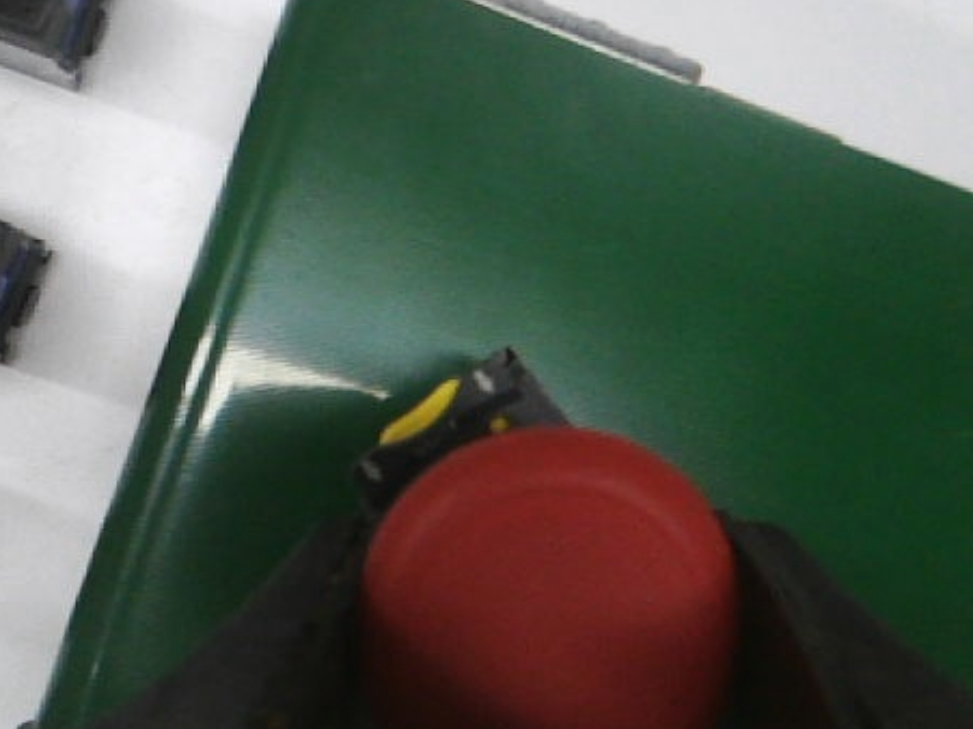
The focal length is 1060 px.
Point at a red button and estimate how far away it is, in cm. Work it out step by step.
Location: (551, 587)
Edge pixels: (363, 625), (734, 625)
Size in the image = 734 - 363 = 371 px
True size ≈ 3.8 cm
Depth = focal length × true size / size in the image = 1060 × 3.8 / 371 = 10.9 cm
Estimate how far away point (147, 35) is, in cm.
25.3
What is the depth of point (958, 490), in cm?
21.4
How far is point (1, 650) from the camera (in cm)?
23.6
